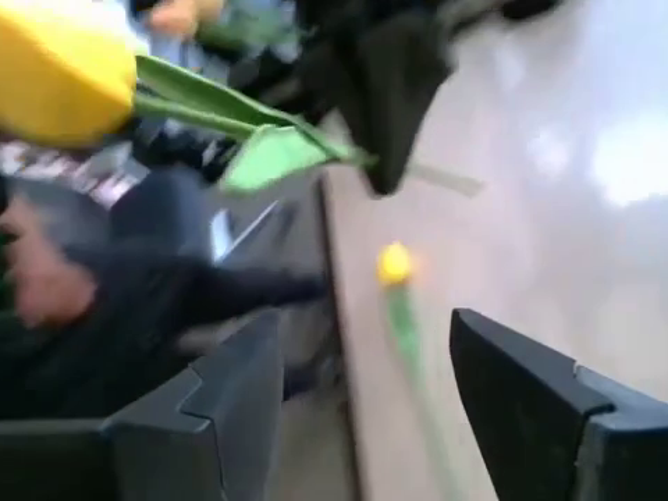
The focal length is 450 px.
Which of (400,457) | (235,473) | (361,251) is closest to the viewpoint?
(235,473)

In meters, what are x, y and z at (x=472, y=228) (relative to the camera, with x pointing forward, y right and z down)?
(0.541, 0.166, -0.026)

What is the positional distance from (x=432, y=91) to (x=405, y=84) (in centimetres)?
2.3

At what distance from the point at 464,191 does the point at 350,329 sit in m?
0.23

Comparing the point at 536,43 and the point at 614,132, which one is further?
the point at 536,43

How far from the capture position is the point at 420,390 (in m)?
0.53

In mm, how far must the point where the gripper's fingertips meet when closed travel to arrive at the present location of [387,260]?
461

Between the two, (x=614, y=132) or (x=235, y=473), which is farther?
(x=614, y=132)

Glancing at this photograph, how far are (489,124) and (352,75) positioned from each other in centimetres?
38.4

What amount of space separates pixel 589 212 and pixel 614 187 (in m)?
0.03

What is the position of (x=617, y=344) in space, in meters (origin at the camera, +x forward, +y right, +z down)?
(0.423, 0.267, 0.089)

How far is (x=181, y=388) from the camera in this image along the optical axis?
2.61 inches

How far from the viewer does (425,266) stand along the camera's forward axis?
56.7cm

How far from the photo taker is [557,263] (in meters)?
0.47

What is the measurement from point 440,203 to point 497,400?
51.4cm

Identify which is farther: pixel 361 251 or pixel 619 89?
pixel 361 251

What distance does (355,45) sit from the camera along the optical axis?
0.752 feet

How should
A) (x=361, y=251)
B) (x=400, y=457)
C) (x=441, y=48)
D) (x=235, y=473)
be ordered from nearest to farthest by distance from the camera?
(x=235, y=473), (x=441, y=48), (x=400, y=457), (x=361, y=251)

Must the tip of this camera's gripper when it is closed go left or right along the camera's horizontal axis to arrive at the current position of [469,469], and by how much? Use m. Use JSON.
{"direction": "right", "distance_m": 0.132}

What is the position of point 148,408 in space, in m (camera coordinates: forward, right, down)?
(0.061, -0.025, 0.022)

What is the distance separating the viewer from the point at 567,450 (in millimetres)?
63

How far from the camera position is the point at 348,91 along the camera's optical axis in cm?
23.6

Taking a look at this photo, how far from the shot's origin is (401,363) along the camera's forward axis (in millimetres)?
550

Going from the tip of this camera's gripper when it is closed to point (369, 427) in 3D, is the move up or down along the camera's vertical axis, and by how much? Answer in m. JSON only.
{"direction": "down", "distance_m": 0.200}

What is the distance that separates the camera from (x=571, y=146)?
0.50m

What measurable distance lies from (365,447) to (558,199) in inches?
14.42

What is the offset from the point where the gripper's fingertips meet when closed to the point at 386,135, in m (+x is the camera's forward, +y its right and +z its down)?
(0.116, 0.016, -0.076)
